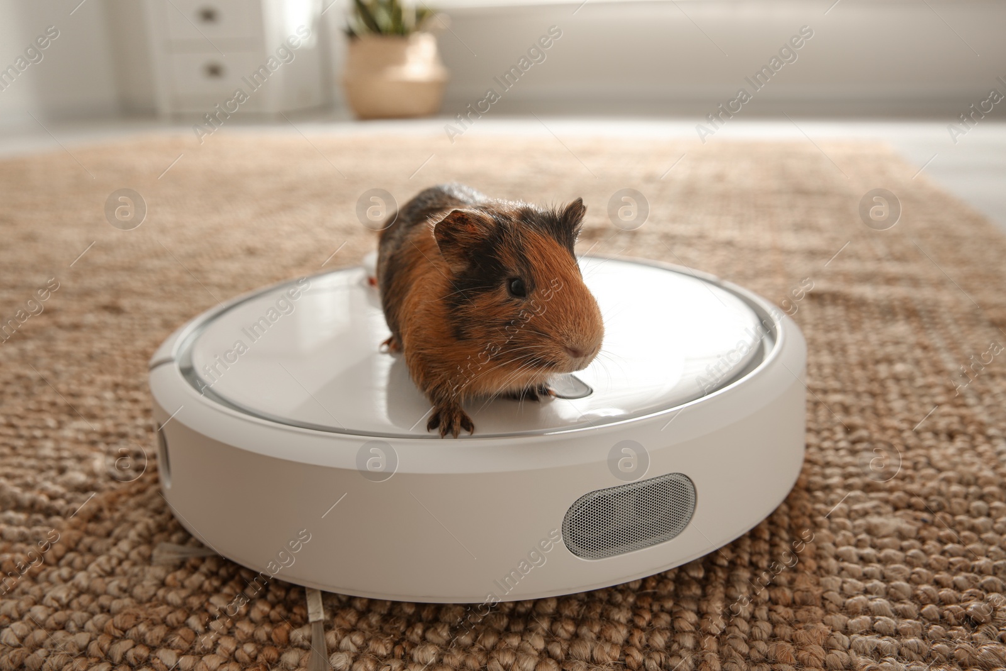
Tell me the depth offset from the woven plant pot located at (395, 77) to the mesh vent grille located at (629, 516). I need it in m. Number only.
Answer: -2.07
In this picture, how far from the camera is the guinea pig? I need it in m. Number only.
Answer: 0.51
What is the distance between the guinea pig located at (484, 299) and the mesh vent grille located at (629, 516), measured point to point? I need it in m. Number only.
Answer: 0.13
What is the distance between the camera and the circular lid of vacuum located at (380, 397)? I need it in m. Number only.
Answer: 0.56
